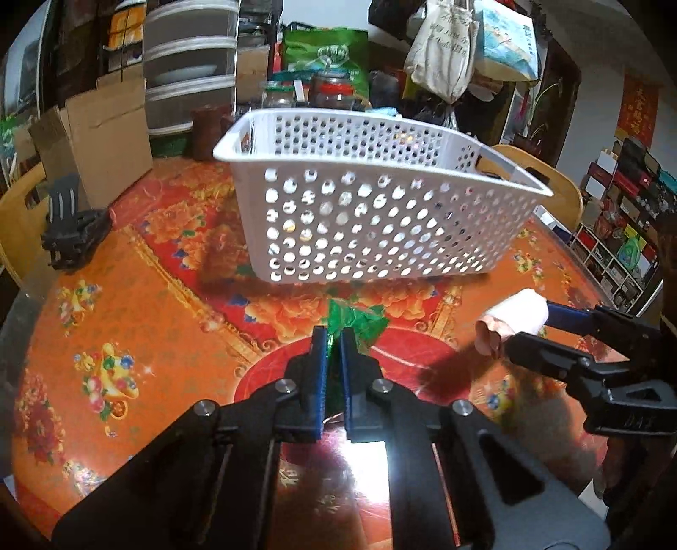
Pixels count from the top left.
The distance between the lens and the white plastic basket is 15.8 centimetres.
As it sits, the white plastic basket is 12.6 centimetres tall.
